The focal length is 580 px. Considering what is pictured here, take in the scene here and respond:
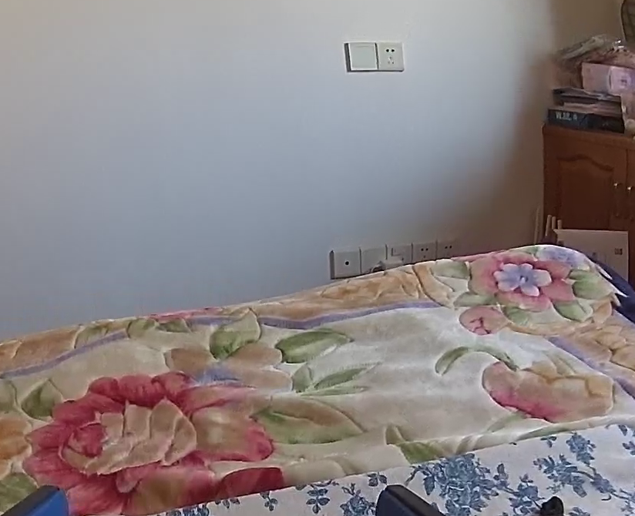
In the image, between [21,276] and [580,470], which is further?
[21,276]

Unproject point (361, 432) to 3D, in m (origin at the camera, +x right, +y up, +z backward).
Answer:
(0.047, -0.175, -0.565)

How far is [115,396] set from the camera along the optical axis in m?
0.634

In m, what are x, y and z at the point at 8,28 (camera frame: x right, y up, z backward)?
(-0.769, 0.645, -1.267)

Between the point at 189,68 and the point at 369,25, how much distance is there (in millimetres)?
519

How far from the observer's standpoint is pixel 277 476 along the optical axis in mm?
473

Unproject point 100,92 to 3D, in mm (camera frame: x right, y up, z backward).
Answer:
(-545, 452, -1389)

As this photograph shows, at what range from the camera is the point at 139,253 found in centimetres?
152.4

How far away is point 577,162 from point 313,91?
2.697 feet

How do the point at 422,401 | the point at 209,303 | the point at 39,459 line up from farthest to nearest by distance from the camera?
1. the point at 209,303
2. the point at 422,401
3. the point at 39,459

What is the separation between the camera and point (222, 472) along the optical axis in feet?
1.642

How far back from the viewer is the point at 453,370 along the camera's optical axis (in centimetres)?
66.2

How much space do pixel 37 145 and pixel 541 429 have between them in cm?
135.9

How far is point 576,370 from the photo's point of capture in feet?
2.135

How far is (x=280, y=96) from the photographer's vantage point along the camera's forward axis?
5.014 feet

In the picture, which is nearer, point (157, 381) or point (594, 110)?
point (157, 381)

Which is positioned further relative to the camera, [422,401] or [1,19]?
[1,19]

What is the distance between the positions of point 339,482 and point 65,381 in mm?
405

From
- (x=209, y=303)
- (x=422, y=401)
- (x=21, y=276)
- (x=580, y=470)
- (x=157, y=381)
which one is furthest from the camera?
(x=209, y=303)

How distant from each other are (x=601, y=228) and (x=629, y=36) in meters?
0.767

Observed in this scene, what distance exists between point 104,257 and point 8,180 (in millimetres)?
344

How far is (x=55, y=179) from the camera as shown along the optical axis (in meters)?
1.407

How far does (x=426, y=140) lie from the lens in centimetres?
167.3
